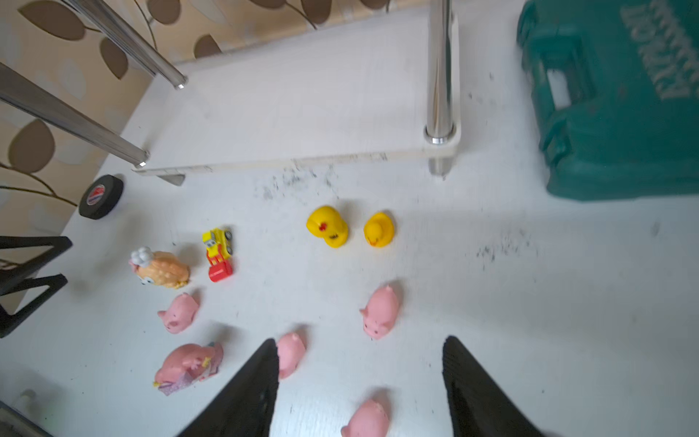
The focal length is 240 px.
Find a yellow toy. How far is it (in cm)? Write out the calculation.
Location: (326, 225)
Edge pixels: (311, 213), (347, 237)
Apparent size = sqrt((347 - 311)^2 + (237 - 213)^2) = 43 px
Actual size: about 5.5 cm
Distance = focal length * actual size / apparent size = 240 * 5.5 / 43 = 30.7 cm
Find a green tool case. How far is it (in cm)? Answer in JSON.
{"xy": [620, 143], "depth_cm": 21.0}
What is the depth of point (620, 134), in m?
0.212
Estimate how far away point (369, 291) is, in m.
0.287
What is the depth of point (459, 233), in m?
0.282
